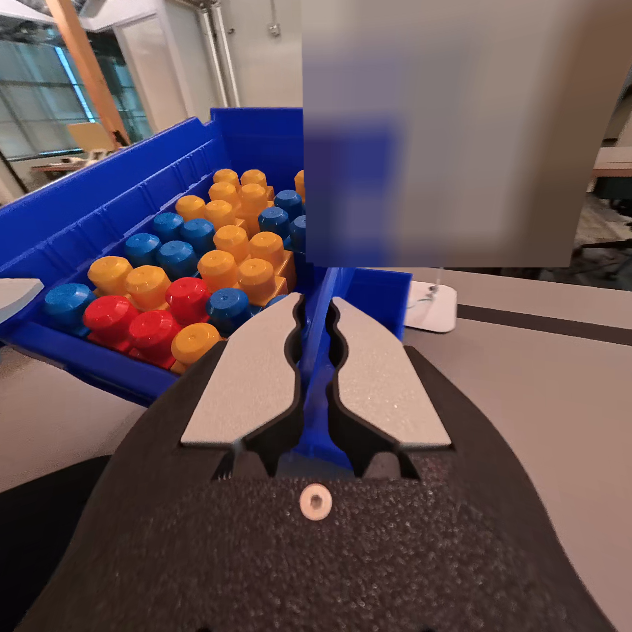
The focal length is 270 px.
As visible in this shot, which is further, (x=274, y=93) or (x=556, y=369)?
(x=274, y=93)

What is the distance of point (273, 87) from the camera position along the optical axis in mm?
4202

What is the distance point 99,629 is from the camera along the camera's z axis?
0.036m

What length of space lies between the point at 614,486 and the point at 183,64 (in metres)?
5.954

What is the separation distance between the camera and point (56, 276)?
19.0cm

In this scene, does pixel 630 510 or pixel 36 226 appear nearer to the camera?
pixel 36 226

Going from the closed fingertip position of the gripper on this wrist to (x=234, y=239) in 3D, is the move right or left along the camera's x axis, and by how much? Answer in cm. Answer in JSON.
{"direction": "left", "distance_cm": 6.5}

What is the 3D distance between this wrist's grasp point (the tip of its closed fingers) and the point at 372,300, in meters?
0.346

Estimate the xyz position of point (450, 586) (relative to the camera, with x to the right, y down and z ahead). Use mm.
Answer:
(20, 41, 40)

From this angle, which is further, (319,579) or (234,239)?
(234,239)

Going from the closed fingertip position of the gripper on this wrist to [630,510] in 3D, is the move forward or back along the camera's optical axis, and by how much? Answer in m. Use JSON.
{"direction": "forward", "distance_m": 0.103}

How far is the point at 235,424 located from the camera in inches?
2.66

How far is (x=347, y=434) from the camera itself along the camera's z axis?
0.234 feet

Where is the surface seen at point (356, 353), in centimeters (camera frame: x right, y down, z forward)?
(1.4, 1.3, 9.0)

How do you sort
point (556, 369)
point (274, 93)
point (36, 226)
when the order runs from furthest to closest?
point (274, 93) > point (556, 369) > point (36, 226)

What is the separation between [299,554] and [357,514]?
0.038ft

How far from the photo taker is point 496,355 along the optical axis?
1.348ft

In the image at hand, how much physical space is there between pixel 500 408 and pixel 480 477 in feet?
1.175

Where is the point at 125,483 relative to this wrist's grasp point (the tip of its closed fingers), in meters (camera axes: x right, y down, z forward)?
(-0.040, 0.044, -0.088)

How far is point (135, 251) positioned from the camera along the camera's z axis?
20.9cm

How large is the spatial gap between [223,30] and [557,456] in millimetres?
5892

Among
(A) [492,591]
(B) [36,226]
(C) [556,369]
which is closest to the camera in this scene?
(A) [492,591]

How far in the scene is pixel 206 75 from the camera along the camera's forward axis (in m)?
4.367

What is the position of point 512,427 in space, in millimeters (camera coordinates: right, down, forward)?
(237, 134, 319)

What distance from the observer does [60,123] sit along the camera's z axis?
4.888 meters

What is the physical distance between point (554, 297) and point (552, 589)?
649mm

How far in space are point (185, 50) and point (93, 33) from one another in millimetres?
1724
